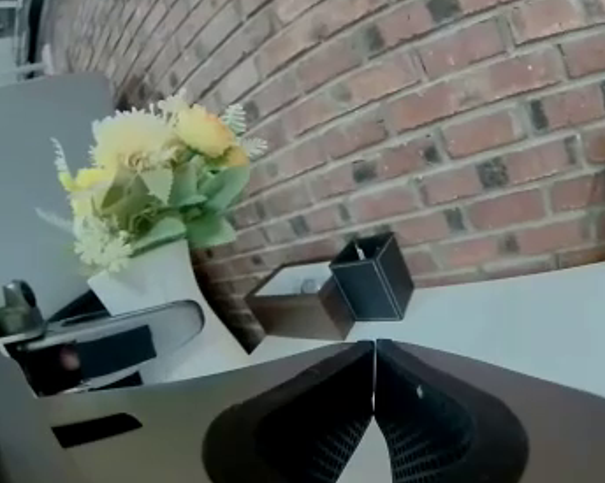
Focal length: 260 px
farther target (the point at x=394, y=139, the point at x=371, y=403):
the point at x=394, y=139
range to the point at x=524, y=95:
8.6 inches
camera range to the point at x=294, y=267:
22.4 inches
lens-to-point at x=173, y=50 distance:
20.0 inches
the point at x=421, y=18 minus the point at x=131, y=188 depth:
3.5 inches
measured distance the point at x=524, y=95 to the point at x=394, y=139:
7.4 inches
